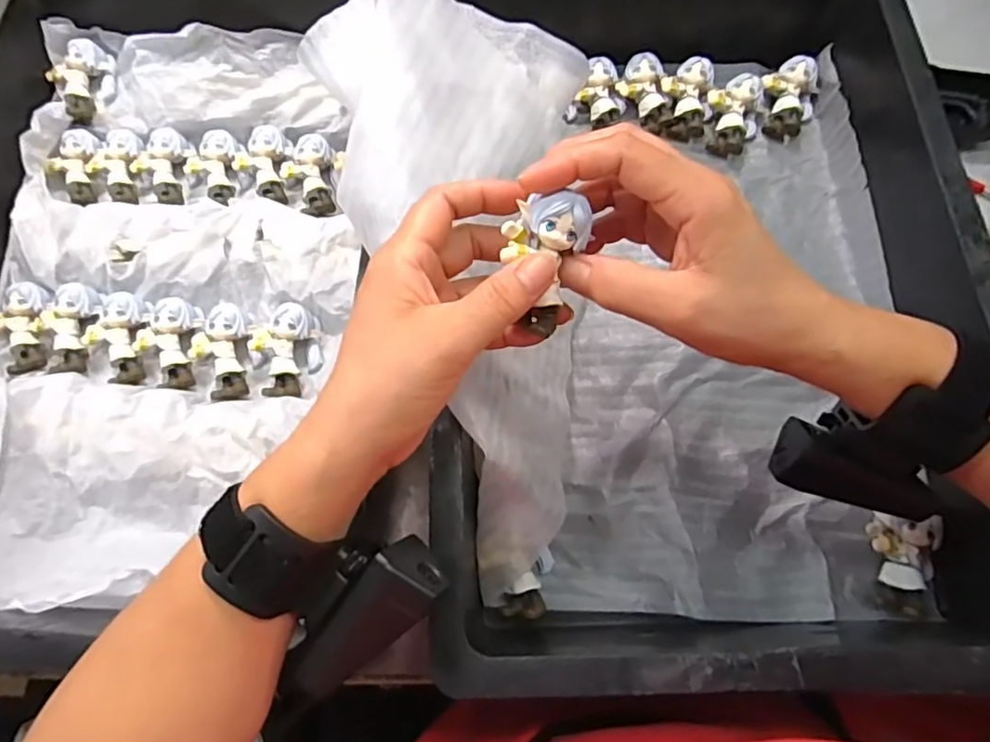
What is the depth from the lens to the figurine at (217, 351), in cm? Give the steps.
Edges: (217, 304), (222, 401)
Physical size across the line of sight ≈ 6.6 cm
Size in pixels = √((222 − 217)² + (401 − 304)²) = 97 px
Focal length ≈ 610 px
Distance = focal length × physical size / size in pixels = 610 × 6.6 / 97 = 41.5 cm
